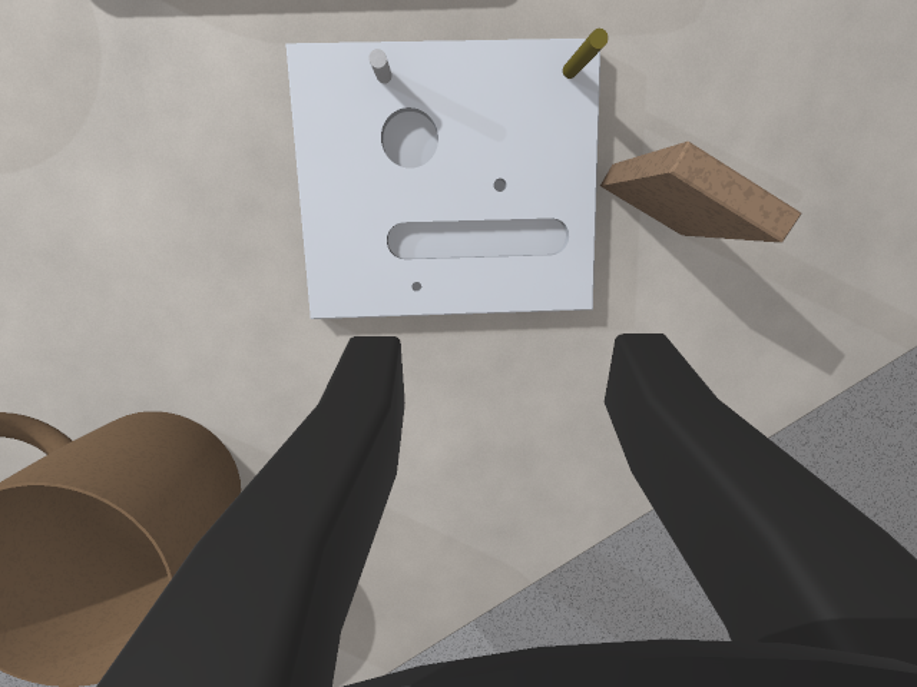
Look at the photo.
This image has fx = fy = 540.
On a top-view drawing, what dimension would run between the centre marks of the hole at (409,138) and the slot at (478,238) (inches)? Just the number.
1.9
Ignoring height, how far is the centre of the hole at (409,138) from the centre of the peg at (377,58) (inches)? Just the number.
1.0
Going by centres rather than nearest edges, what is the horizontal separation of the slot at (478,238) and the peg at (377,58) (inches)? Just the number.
2.8
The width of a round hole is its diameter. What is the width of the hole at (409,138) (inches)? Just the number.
0.9
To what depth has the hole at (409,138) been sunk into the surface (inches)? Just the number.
0.3
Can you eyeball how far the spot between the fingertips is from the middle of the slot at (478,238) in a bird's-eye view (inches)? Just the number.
0.8
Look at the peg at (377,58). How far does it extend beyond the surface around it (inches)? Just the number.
0.9
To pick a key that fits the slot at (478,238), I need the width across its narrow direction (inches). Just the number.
0.6
